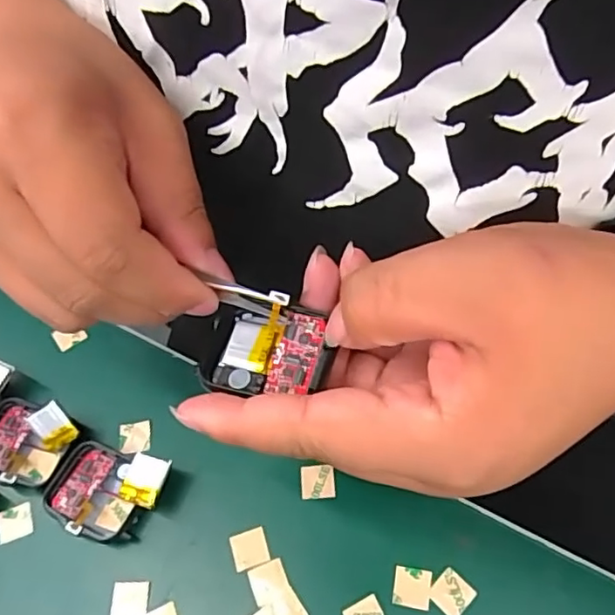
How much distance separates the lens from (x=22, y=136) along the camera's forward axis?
164mm

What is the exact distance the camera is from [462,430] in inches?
6.08

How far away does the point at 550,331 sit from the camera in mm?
152

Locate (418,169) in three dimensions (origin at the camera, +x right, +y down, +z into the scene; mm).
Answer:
(41, -50, 214)

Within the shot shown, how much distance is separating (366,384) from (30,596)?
0.602ft

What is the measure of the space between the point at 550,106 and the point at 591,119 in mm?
13

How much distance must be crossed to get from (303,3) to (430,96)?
0.050 meters

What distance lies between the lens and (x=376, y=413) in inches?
6.39

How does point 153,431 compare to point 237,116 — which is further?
point 153,431

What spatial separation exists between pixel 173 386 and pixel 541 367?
0.670 feet

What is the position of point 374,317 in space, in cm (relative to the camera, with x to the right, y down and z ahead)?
(1.9, 0.3, 16.2)

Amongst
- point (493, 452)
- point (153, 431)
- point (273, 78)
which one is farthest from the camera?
point (153, 431)

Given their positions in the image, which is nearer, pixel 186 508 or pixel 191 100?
pixel 191 100

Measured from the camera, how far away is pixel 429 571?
25.0cm

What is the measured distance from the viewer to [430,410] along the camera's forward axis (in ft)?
0.516

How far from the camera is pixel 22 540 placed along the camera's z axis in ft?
0.897

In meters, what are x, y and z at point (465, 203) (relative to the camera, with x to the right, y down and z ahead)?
(0.058, -0.038, 0.214)

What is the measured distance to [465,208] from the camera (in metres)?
0.215

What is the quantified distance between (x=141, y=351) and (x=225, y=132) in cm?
13.5

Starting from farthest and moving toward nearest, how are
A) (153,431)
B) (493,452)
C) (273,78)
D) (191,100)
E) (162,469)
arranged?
(153,431) > (162,469) > (191,100) > (273,78) > (493,452)

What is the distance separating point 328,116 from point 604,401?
0.134m

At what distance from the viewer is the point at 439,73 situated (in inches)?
7.27

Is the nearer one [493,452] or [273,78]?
[493,452]
